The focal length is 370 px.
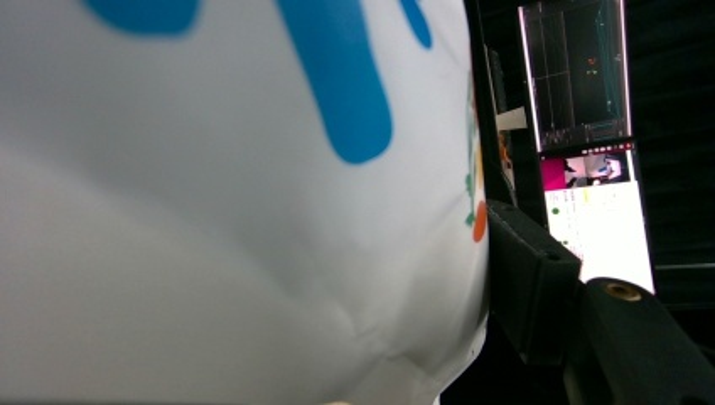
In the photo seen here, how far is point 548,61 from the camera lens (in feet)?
4.567

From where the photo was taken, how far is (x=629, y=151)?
144.2cm

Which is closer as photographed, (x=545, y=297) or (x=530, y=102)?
(x=545, y=297)

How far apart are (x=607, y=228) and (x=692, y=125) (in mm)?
488

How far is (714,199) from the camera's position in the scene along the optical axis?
58.30 inches

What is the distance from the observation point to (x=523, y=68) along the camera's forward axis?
4.708 ft

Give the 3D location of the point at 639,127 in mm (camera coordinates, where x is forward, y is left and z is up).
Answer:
(1458, -1135, 300)

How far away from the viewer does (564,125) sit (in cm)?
147.0

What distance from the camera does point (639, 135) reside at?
4.819 feet

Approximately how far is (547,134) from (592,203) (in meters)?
0.363

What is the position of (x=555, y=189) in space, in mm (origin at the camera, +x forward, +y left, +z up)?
(1589, -865, 54)

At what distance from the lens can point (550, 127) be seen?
1489mm

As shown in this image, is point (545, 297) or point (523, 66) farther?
point (523, 66)

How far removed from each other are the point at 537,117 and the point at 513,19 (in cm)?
39.0

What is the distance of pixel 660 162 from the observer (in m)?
1.486

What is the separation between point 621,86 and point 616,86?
0.054 feet
